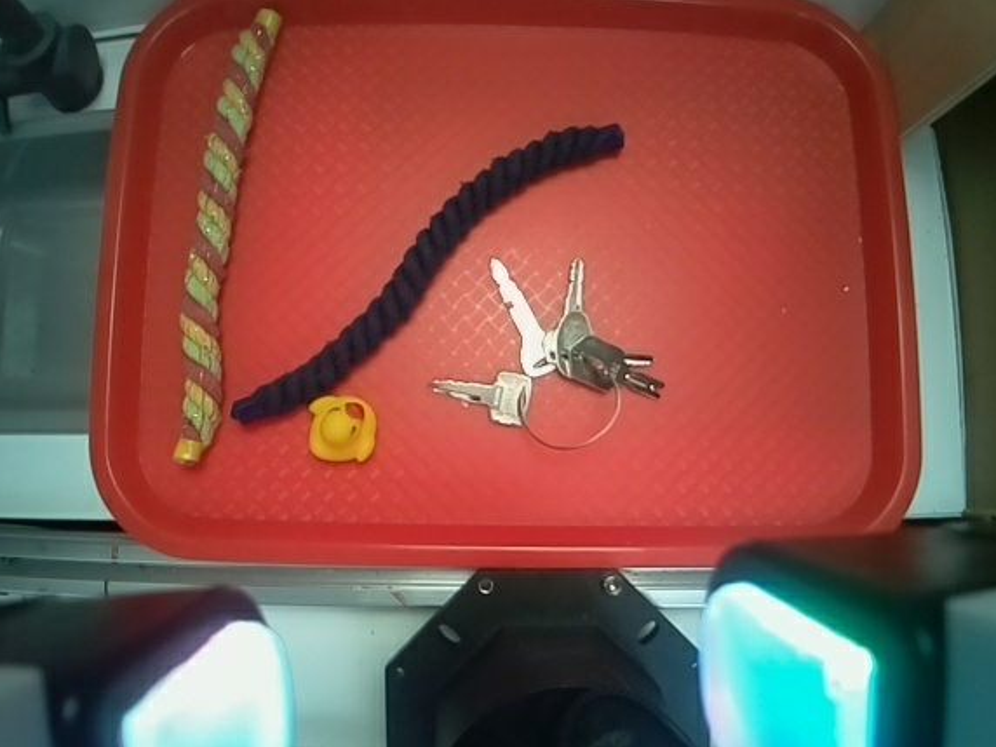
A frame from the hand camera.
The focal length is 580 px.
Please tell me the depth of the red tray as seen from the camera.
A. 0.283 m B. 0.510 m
A
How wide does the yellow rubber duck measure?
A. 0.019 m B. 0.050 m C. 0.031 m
C
